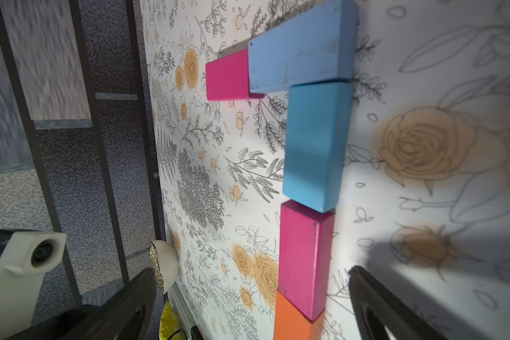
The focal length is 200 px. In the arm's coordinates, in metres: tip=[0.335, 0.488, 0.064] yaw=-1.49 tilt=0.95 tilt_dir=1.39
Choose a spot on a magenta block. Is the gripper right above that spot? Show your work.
Magenta block: at (304, 257)
Spot straight below the gripper: (300, 249)
Offset right in the image ≈ 0.004 m
Offset up in the image ≈ -0.003 m
Image right, in the arm's axes = (cos(yaw), sin(yaw)) = (cos(-1.49), sin(-1.49)) = (0.081, -0.997)
Image up, in the arm's axes = (-sin(yaw), cos(yaw)) = (0.997, 0.081)
Move = offset right × image right + offset up × image up = 0.004 × (0.081, -0.997) + (-0.003) × (0.997, 0.081) = (-0.003, -0.004) m
New position = tip + move = (0.335, 0.488) + (-0.003, -0.004) = (0.332, 0.484) m
Distance to move = √((-0.003)² + (-0.004)²) = 0.005 m
Lined up (within 0.02 m)? 0.005 < 0.02, so yes
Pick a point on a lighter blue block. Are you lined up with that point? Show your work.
Lighter blue block: at (315, 147)
Spot straight below the gripper: (300, 249)
Offset right in the image ≈ 0.005 m
Offset up in the image ≈ 0.057 m
Image right, in the arm's axes = (cos(yaw), sin(yaw)) = (cos(-1.49), sin(-1.49)) = (0.081, -0.997)
Image up, in the arm's axes = (-sin(yaw), cos(yaw)) = (0.997, 0.081)
Move = offset right × image right + offset up × image up = 0.005 × (0.081, -0.997) + 0.057 × (0.997, 0.081) = (0.057, 0.000) m
New position = tip + move = (0.335, 0.488) + (0.057, 0.000) = (0.392, 0.488) m
Distance to move = √(0.057² + 0.000²) = 0.057 m
Lined up (within 0.02 m)? 0.057 ≥ 0.02, so no
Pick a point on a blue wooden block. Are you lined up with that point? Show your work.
Blue wooden block: at (301, 59)
Spot straight below the gripper: (300, 249)
Offset right in the image ≈ -0.005 m
Offset up in the image ≈ 0.096 m
Image right, in the arm's axes = (cos(yaw), sin(yaw)) = (cos(-1.49), sin(-1.49)) = (0.081, -0.997)
Image up, in the arm's axes = (-sin(yaw), cos(yaw)) = (0.997, 0.081)
Move = offset right × image right + offset up × image up = -0.005 × (0.081, -0.997) + 0.096 × (0.997, 0.081) = (0.095, 0.013) m
New position = tip + move = (0.335, 0.488) + (0.095, 0.013) = (0.430, 0.501) m
Distance to move = √(0.095² + 0.013²) = 0.096 m
Lined up (within 0.02 m)? 0.096 ≥ 0.02, so no
